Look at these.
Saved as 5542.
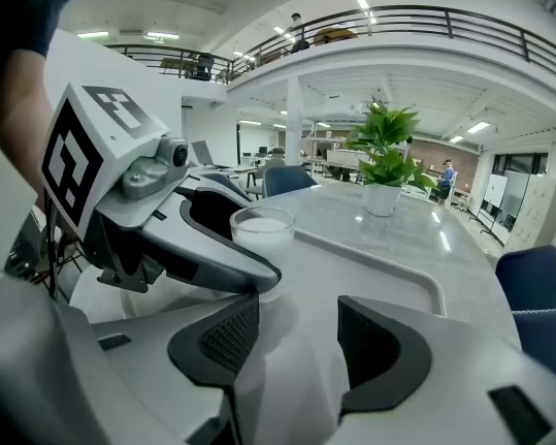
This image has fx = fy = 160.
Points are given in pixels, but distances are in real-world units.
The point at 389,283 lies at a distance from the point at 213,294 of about 223mm.
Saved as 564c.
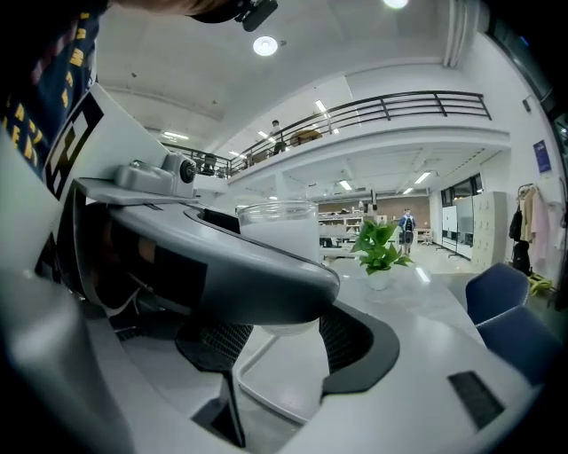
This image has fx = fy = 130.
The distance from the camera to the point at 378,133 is 1901mm.
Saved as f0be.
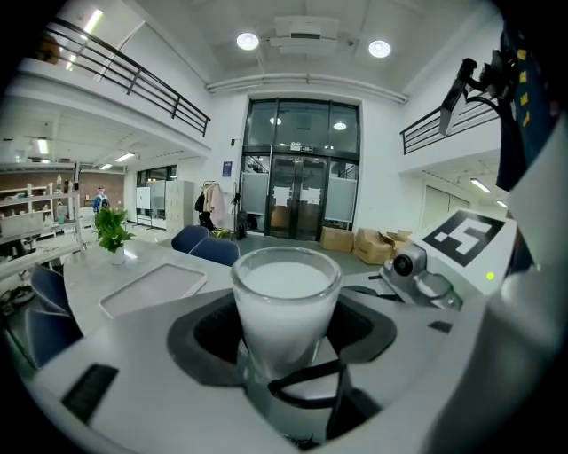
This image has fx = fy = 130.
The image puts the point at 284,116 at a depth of 3644mm.
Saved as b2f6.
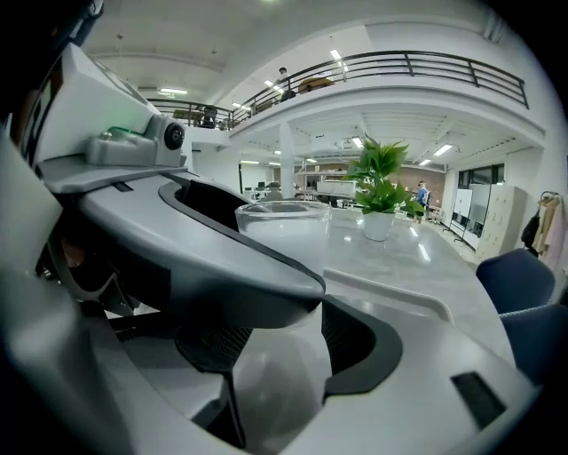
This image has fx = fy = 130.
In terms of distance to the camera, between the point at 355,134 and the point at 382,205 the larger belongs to the point at 355,134.
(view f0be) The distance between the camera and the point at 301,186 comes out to 3895mm.
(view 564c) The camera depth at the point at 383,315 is 337mm.
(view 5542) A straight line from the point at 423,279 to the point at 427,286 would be 12mm long.
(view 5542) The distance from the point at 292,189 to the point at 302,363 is 729mm.
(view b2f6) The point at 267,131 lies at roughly 3204mm from the camera.
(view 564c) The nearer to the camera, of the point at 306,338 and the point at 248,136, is the point at 306,338.
